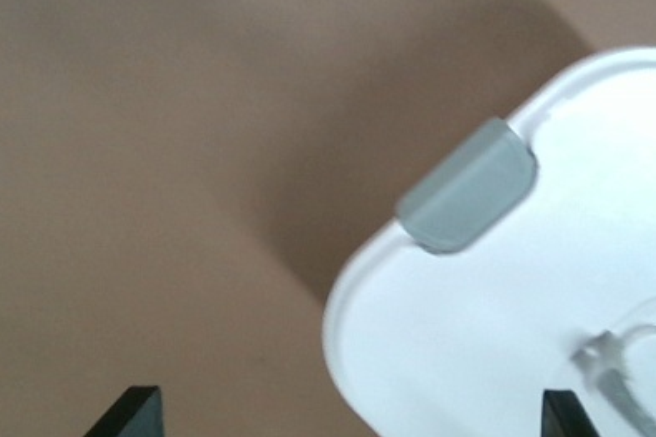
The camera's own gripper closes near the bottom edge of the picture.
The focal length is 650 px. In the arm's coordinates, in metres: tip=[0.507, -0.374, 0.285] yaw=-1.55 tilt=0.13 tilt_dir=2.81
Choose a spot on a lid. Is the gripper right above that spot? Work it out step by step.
Lid: pixel (631, 246)
Going straight down, the gripper lands at: (382, 257)
Gap right in the image: about 0.111 m
Gap up in the image: about 0.004 m
Image right, in the arm's axes = (cos(yaw), sin(yaw)) = (cos(-1.55), sin(-1.55)) = (0.021, -1.000)
Image up, in the arm's axes = (-sin(yaw), cos(yaw)) = (1.000, 0.021)
Move = gap right * image right + gap up * image up = 0.111 * (0.021, -1.000) + 0.004 * (1.000, 0.021) = (0.006, -0.111) m
Goal = tip + move = (0.507, -0.374) + (0.006, -0.111) = (0.513, -0.485) m
Length of the move = sqrt(0.006^2 + (-0.111)^2) = 0.111 m
Lined up (within 0.02 m)? 0.111 >= 0.02, so no
